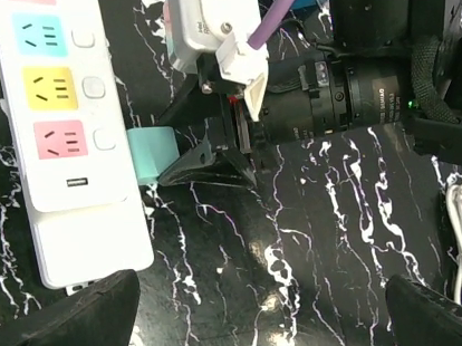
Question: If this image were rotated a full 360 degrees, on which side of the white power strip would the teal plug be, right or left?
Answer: Right.

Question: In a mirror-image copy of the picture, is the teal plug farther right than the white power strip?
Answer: No.

